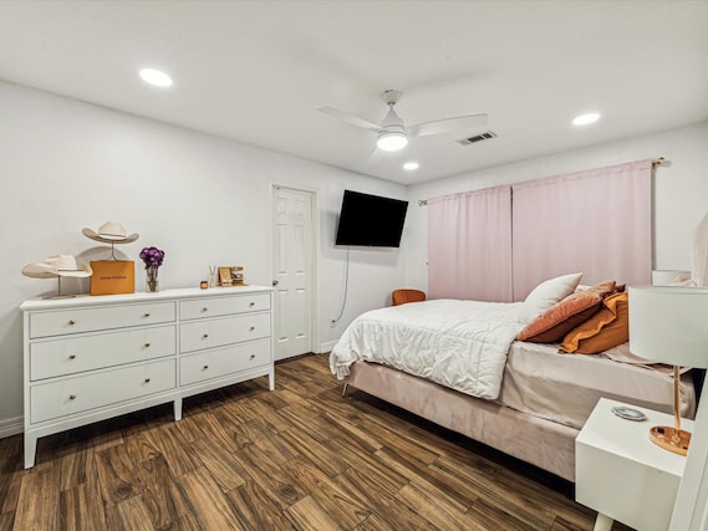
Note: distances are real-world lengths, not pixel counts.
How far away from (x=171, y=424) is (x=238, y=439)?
23.9 inches

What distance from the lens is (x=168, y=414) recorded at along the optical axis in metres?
2.51

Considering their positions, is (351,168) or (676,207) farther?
(351,168)

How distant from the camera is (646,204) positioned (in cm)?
312

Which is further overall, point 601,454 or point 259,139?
point 259,139

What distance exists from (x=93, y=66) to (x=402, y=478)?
3.14 metres

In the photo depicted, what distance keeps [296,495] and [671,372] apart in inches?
76.1

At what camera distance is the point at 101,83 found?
2.18 metres

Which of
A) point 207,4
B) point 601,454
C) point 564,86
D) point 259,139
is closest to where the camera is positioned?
point 601,454

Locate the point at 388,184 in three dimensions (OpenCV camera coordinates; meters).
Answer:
(0.54, -1.26, 4.97)

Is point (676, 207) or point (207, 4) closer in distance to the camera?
point (207, 4)

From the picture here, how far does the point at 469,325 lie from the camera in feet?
7.61

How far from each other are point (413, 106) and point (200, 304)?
7.65 ft

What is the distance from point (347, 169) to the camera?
4359mm

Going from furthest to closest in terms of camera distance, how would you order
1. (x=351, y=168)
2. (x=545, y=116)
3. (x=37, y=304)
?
(x=351, y=168) > (x=545, y=116) > (x=37, y=304)

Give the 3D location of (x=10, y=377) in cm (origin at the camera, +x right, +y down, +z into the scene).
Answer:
(-242, 79, 219)

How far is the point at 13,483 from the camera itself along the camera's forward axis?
1.71 meters

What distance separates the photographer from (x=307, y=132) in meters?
3.07

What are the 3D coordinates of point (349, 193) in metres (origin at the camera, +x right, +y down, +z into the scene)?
(-0.07, -0.92, 4.05)

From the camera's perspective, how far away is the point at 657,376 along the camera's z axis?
60.0 inches

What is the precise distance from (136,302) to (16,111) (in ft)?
5.20

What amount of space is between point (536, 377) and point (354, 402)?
150cm

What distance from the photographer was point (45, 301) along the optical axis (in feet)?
6.49
